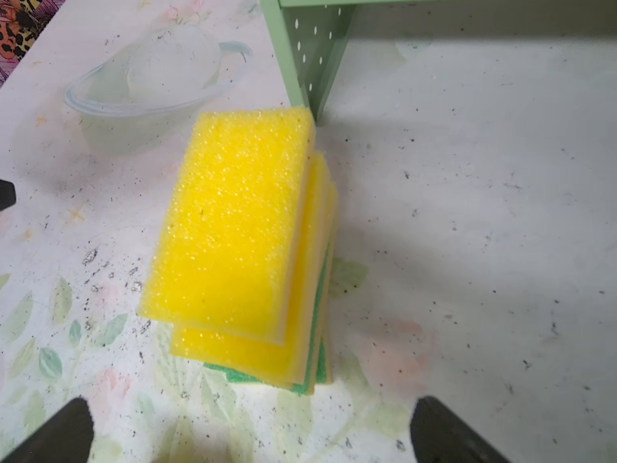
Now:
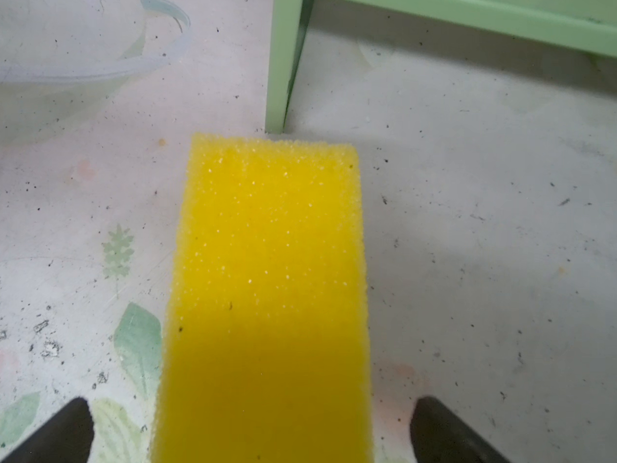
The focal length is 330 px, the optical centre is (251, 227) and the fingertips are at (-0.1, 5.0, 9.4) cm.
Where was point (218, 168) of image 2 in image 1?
[211, 131]
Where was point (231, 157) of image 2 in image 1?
[220, 124]
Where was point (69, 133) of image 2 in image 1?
[164, 144]
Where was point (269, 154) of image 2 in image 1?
[243, 119]
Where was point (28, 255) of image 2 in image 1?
[131, 225]
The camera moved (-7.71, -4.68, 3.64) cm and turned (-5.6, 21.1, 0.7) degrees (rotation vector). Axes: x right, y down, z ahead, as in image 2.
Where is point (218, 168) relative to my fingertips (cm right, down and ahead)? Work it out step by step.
Match in image 1: (211, 131)
Lens distortion: small
With the camera's turn undone = (211, 131) rotated by (5.6, -21.1, -0.7) degrees = (69, 81)
Shift in x = 69 − 218 = -149 px
Pixels from centre = 69 − 251 = -182 px
Depth = (focal length × move right − pixels from centre × move ahead) ÷ shift = (330 × (-7.71) − (-182) × 3.64) ÷ (-149) = (-2544.3 − (-662.48)) ÷ (-149) = -1881.82 ÷ (-149) = 12.6 cm
Right of the camera ≈ -1.3 cm
Down from the camera ≈ -2.1 cm
Offset = (right, down, depth) − fingertips = (-1.3, -2.1, 12.6) − (-0.1, 5.0, 9.4) = (-1.2, -7.1, 3.2) cm
Is that point where the fingertips would close? no
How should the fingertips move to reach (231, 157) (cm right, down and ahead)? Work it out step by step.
Match in image 1: (220, 124)
Lens distortion: small
With the camera's turn undone = (220, 124) rotated by (5.6, -21.1, -0.7) degrees = (81, 74)
Shift in x = 81 − 231 = -150 px
Pixels from centre = 81 − 251 = -170 px
Depth = (focal length × move right − pixels from centre × move ahead) ÷ shift = (330 × (-7.71) − (-170) × 3.64) ÷ (-150) = (-2544.3 − (-618.8)) ÷ (-150) = -1925.5 ÷ (-150) = 12.8 cm
Right of the camera ≈ -0.8 cm
Down from the camera ≈ -2.5 cm
Offset = (right, down, depth) − fingertips = (-0.8, -2.5, 12.8) − (-0.1, 5.0, 9.4) = (-0.7, -7.5, 3.4) cm
Is that point where the fingertips would close? no
